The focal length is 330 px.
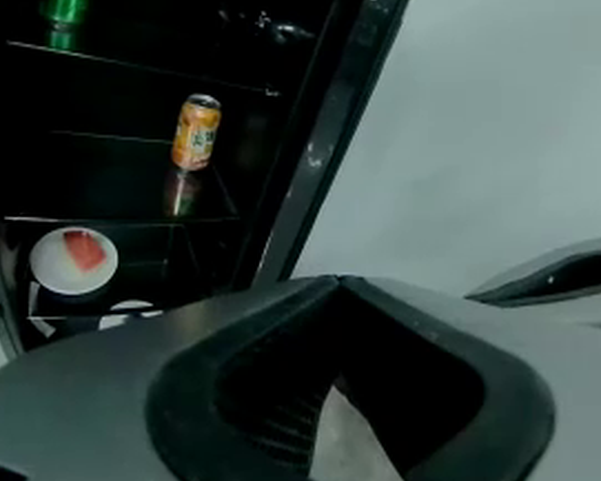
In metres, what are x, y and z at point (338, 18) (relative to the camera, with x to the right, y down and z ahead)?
(0.036, -0.221, 0.285)

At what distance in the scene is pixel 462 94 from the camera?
54.3 cm

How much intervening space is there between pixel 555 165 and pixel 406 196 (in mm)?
306

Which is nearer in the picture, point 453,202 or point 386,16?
point 386,16

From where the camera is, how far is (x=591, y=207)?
478mm

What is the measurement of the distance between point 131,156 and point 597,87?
2.668ft

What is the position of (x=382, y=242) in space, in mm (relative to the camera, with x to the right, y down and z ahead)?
(189, 10, 785)

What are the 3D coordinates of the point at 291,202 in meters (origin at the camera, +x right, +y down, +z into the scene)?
(-0.011, -0.044, 0.406)

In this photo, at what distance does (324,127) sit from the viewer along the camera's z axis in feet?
1.122

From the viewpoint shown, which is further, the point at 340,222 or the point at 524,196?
the point at 340,222

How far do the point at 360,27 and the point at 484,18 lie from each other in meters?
0.384

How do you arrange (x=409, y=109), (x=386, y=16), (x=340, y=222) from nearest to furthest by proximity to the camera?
(x=386, y=16) < (x=409, y=109) < (x=340, y=222)

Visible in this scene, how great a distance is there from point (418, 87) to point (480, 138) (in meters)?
0.162

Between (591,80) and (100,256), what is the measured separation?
0.885 metres

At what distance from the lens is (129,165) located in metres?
0.560

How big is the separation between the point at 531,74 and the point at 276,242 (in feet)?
1.678

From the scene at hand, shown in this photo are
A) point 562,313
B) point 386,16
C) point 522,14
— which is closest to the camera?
point 562,313

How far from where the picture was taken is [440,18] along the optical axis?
1.658ft

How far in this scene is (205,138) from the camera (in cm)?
48.9

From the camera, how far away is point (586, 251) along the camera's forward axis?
0.142m

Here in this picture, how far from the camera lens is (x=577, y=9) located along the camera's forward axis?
353mm

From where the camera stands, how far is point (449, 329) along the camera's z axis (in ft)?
0.234

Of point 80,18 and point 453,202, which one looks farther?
point 453,202
